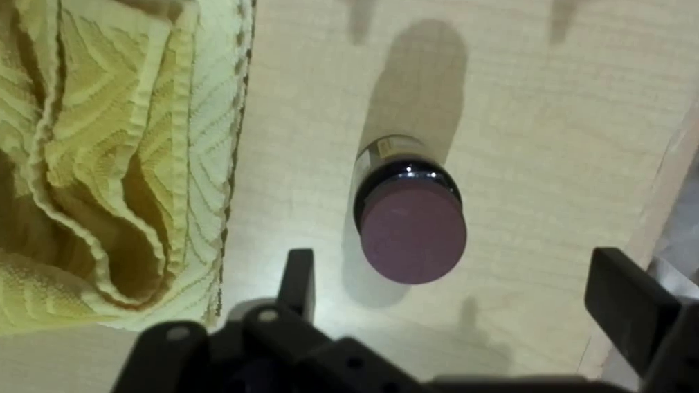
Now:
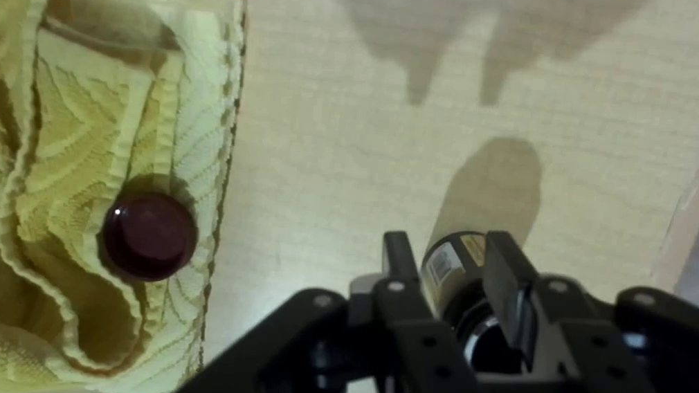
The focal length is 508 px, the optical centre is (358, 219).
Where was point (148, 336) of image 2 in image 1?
[172, 276]
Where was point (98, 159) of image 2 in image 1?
[120, 108]
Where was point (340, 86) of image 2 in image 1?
[347, 35]
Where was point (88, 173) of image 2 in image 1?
[111, 121]
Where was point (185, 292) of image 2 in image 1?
[204, 235]
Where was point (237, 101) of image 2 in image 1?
[249, 51]
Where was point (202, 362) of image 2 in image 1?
[220, 303]
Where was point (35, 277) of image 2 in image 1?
[66, 219]
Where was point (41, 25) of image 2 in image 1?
out of view
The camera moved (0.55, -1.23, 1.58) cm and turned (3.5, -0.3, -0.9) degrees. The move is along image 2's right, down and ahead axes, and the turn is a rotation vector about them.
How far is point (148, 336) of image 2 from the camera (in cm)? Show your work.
Same point in image 1: (172, 276)
Lens distortion: small
Without the rotation = (172, 276) rotated by (-3.5, 0.3, 0.9) degrees = (172, 305)
Parallax in y = 305 − 336 = -31 px
Pixels from centre = 305 − 219 = 86 px
Depth = (focal length × move down − pixels from centre × move ahead) ÷ parallax = (508 × (-1.23) − 86 × 1.58) ÷ (-31) = (-624.84 − 135.88) ÷ (-31) = -760.72 ÷ (-31) = 24.5 cm
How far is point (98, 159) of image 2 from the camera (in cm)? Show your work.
Same point in image 1: (120, 108)
Lens distortion: small
Without the rotation = (120, 108) rotated by (-3.5, 0.3, 0.9) degrees = (127, 137)
Parallax in x = 127 − 98 = 29 px
Pixels from centre = 127 − 358 = -231 px
Depth = (focal length × move right − pixels from centre × move ahead) ÷ parallax = (508 × 0.55 − (-231) × 1.58) ÷ 29 = (279.4 − (-364.98)) ÷ 29 = 644.38 ÷ 29 = 22.2 cm
